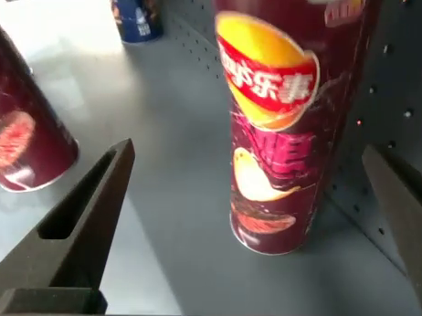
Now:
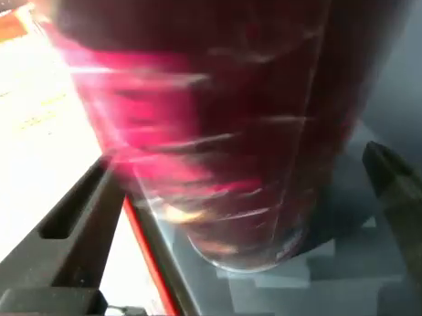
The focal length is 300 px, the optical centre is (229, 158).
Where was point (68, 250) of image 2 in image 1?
on the gripper
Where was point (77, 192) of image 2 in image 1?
on the gripper
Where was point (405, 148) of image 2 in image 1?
[216, 308]
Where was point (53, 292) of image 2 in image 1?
on the gripper
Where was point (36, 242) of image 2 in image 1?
on the gripper
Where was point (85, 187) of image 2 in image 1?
on the gripper
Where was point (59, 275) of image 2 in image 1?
on the gripper
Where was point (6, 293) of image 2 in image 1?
on the gripper
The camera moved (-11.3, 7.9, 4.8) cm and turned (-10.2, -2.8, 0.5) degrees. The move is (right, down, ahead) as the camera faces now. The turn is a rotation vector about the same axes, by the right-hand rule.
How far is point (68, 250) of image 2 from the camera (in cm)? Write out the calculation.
Match in image 1: it moves with the camera, so can't triangulate
Depth by eye ~ 7.2 cm
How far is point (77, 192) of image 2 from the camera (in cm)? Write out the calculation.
Match in image 1: it moves with the camera, so can't triangulate
Depth by eye ~ 9.0 cm
